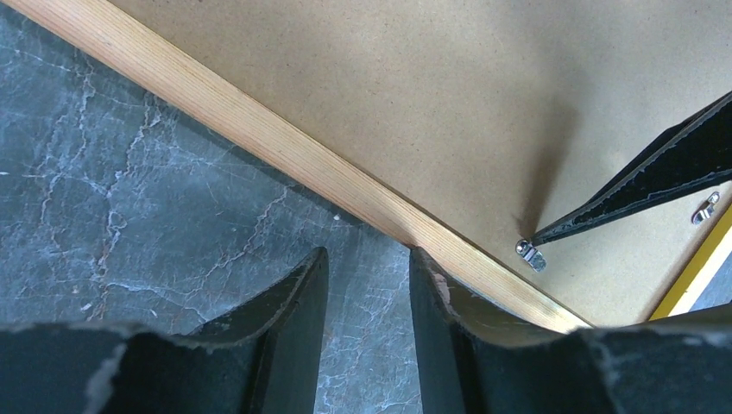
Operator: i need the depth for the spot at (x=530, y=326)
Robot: 3 inches
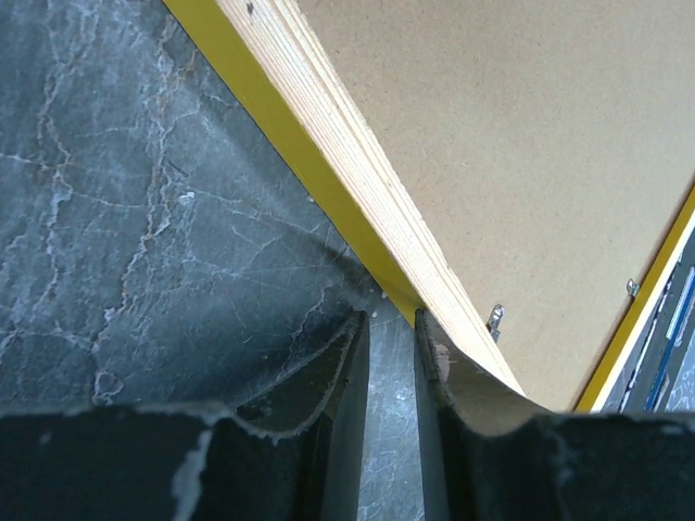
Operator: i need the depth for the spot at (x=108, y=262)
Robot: 4 inches
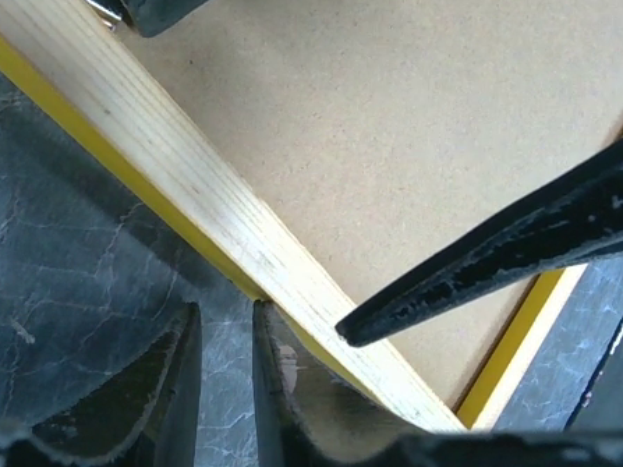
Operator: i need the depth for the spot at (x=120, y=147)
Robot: 4 inches
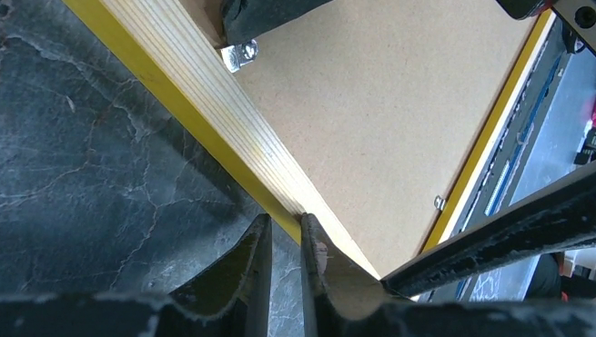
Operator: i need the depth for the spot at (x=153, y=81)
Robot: 4 inches
